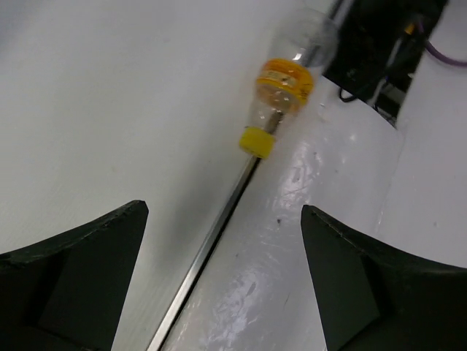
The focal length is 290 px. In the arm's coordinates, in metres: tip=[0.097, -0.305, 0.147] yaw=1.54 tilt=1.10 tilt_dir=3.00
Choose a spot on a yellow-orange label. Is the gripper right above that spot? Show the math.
Yellow-orange label: at (281, 73)
Going straight down, the gripper lands at: (198, 222)
Gap right in the picture ≈ 0.066 m
Gap up in the picture ≈ 0.133 m
Picture right, in the arm's axes = (cos(yaw), sin(yaw)) = (cos(1.54), sin(1.54)) = (0.031, 1.000)
Picture up, in the arm's axes = (-sin(yaw), cos(yaw)) = (-1.000, 0.031)
Move = gap right × picture right + gap up × picture up = 0.066 × (0.031, 1.000) + 0.133 × (-1.000, 0.031) = (-0.131, 0.070) m
Target = tip + move = (0.097, -0.305) + (-0.131, 0.070) = (-0.034, -0.235) m
Length of the move = √((-0.131)² + 0.070²) = 0.149 m
Lined up (within 0.02 m)? 0.149 ≥ 0.02, so no
